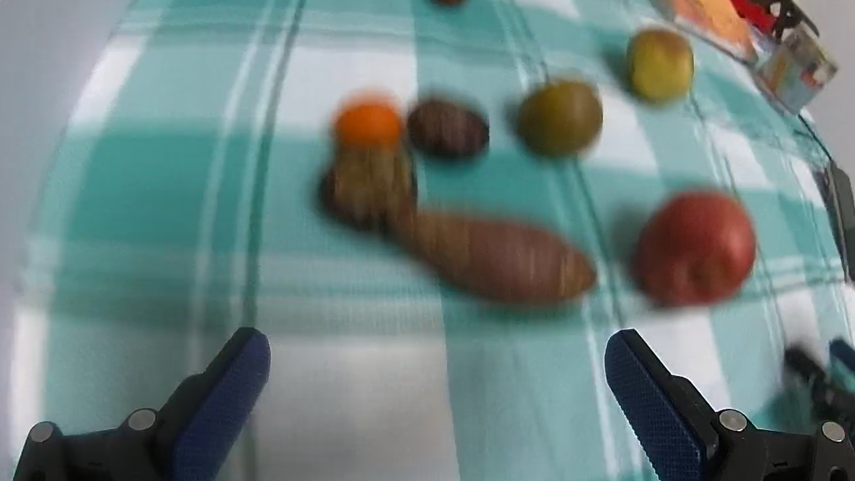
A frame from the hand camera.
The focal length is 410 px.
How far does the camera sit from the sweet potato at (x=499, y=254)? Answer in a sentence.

The camera sees the sweet potato at (x=499, y=254) at a depth of 15.3 cm.

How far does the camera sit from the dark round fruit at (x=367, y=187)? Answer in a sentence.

The camera sees the dark round fruit at (x=367, y=187) at a depth of 16.3 cm.

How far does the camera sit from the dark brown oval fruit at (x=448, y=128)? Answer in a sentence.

The camera sees the dark brown oval fruit at (x=448, y=128) at a depth of 19.4 cm.

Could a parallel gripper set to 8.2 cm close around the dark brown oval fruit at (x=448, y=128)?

Yep

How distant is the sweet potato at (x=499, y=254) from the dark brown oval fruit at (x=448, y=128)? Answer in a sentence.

The 3D distance between the dark brown oval fruit at (x=448, y=128) and the sweet potato at (x=499, y=254) comes to 7.2 cm.

